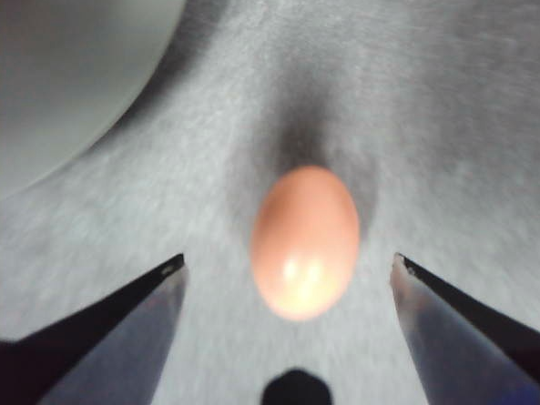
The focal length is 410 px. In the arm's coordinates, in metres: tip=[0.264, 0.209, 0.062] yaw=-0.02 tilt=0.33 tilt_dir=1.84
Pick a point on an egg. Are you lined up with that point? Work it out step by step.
Egg: at (307, 241)
Going straight down, the gripper lands at: (293, 254)
Error right in the image ≈ 0.005 m
Error up in the image ≈ 0.005 m
Image right, in the arm's axes = (cos(yaw), sin(yaw)) = (cos(-0.02), sin(-0.02)) = (1.000, -0.020)
Image up, in the arm's axes = (-sin(yaw), cos(yaw)) = (0.020, 1.000)
Move = error right * image right + error up * image up = 0.005 * (1.000, -0.020) + 0.005 * (0.020, 1.000) = (0.005, 0.005) m
New position = tip + move = (0.264, 0.209) + (0.005, 0.005) = (0.269, 0.214) m
Length of the move = sqrt(0.005^2 + 0.005^2) = 0.007 m
Lined up (within 0.02 m)? 0.007 < 0.02, so yes
